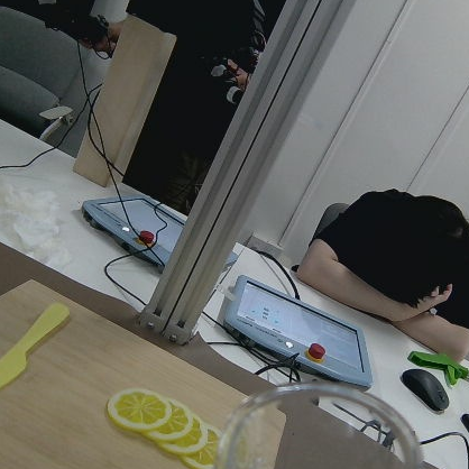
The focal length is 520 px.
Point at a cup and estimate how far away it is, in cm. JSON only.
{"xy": [305, 449], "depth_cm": 21.6}
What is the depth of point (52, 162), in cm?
126.5
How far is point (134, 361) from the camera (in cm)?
55.3
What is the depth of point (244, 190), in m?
0.570
